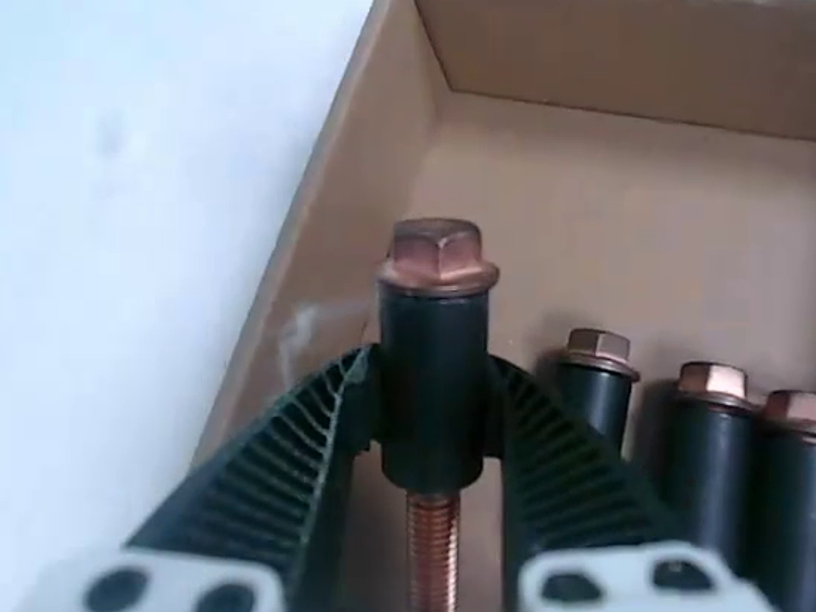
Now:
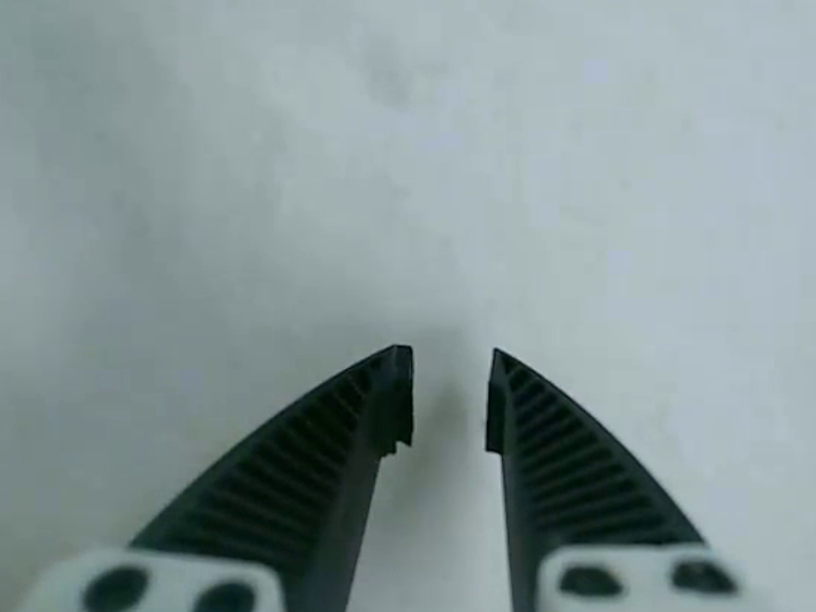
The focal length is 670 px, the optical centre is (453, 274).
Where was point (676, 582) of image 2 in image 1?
on the gripper
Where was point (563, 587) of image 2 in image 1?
on the gripper
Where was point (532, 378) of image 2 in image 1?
on the gripper
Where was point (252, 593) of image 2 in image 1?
on the gripper
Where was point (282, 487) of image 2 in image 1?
on the gripper
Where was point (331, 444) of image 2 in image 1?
on the gripper
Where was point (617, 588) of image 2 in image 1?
on the gripper
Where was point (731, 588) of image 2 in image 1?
on the gripper
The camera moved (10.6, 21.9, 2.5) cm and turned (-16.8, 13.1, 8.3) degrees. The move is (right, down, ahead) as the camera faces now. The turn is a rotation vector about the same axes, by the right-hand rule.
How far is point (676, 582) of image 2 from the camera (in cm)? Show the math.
In image 1: it moves with the camera, so can't triangulate
Depth: about 7.6 cm
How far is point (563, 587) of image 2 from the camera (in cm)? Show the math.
In image 1: it moves with the camera, so can't triangulate
Depth: about 7.6 cm
